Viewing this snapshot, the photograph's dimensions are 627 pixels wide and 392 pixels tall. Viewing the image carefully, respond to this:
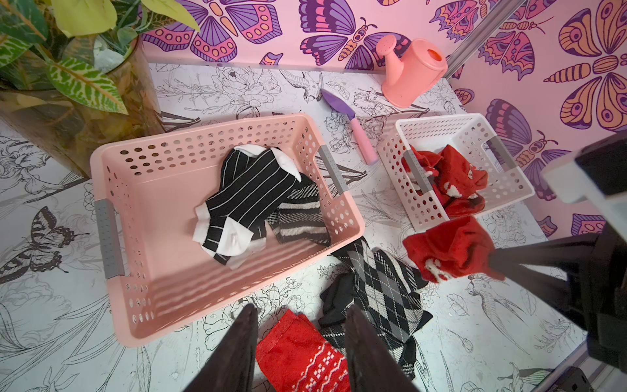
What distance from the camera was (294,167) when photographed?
0.37 meters

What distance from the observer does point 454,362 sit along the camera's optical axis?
0.36 meters

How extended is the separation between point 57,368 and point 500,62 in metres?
1.05

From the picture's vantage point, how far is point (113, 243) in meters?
0.22

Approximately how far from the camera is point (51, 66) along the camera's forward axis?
155mm

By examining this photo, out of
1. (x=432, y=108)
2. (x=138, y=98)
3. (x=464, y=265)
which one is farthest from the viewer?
(x=432, y=108)

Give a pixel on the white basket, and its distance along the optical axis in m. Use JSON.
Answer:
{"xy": [437, 122], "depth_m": 0.494}

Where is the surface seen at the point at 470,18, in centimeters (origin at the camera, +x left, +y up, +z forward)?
(-46.1, 44.6, 60.2)

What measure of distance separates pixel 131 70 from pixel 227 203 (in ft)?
0.61

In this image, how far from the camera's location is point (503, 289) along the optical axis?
0.45 meters

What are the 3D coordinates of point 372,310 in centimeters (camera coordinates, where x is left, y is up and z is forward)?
(-10.1, -16.0, 31.7)

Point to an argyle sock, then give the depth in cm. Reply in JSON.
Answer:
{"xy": [383, 288], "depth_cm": 34.4}

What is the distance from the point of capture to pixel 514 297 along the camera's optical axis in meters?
0.45

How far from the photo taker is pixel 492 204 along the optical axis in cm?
53.4

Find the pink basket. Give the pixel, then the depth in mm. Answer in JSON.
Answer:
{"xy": [111, 163], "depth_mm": 266}

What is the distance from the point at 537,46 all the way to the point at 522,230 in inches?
17.14

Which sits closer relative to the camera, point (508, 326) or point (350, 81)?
point (508, 326)

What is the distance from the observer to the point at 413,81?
1.737ft

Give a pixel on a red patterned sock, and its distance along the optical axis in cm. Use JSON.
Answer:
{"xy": [299, 353], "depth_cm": 27.3}

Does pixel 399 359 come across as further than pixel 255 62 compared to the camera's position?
No

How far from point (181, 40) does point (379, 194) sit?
492mm
